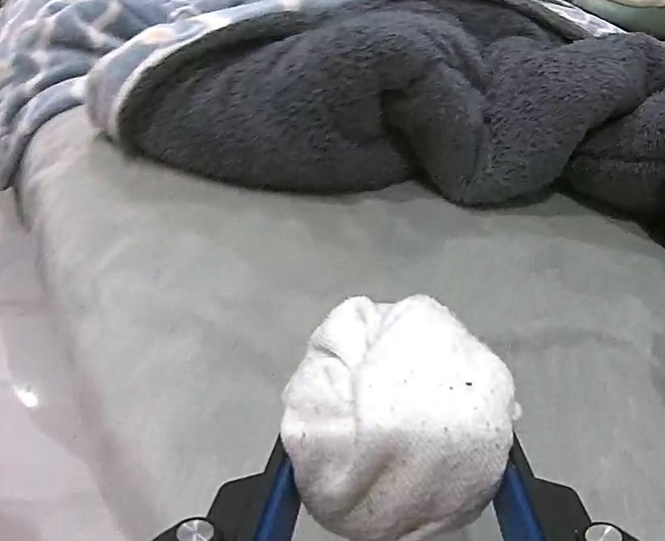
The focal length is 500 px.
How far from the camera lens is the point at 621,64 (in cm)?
33.7

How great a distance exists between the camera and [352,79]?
0.31 m

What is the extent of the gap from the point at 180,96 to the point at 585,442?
35.7cm

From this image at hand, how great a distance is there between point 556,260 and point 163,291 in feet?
0.89

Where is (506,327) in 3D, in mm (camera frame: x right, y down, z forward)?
(103, 33, 281)

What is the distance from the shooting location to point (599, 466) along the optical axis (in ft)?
0.69

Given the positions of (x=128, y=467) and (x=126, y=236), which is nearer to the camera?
(x=128, y=467)

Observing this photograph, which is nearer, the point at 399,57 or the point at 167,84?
the point at 399,57

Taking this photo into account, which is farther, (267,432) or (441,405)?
(267,432)

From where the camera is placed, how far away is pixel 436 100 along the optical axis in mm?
333

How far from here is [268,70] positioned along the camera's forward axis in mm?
343

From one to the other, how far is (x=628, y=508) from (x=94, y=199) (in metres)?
0.42

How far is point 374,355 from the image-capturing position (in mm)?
115

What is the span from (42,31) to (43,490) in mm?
617

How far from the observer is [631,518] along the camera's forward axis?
18.8cm

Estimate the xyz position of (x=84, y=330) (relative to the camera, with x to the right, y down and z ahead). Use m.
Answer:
(-0.167, 0.036, 0.302)

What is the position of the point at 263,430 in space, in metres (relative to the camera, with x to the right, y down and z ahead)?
(-0.035, 0.076, 0.230)

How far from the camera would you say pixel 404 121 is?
1.153 ft

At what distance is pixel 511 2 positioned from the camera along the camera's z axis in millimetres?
464

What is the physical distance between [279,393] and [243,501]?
0.515ft

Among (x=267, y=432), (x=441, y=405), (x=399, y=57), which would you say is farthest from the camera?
(x=399, y=57)

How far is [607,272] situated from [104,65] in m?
0.44

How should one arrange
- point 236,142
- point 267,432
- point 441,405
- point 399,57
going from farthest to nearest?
1. point 236,142
2. point 399,57
3. point 267,432
4. point 441,405
